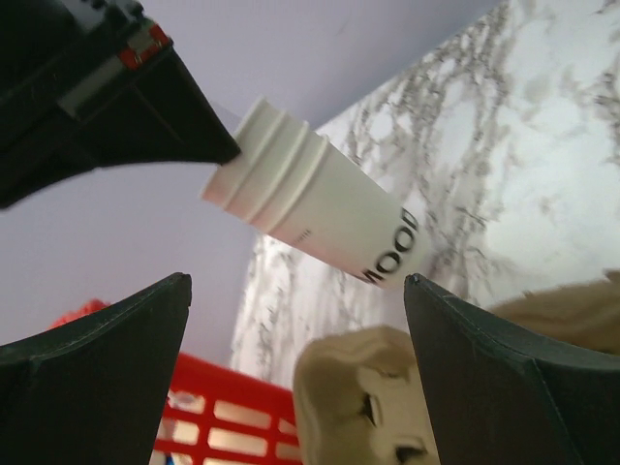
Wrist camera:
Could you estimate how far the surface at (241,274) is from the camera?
About 0.622 metres from the camera.

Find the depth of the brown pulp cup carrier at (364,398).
I'd say 0.252 metres.

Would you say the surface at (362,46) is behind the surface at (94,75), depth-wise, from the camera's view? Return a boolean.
true

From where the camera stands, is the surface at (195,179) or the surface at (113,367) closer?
Should be the surface at (113,367).

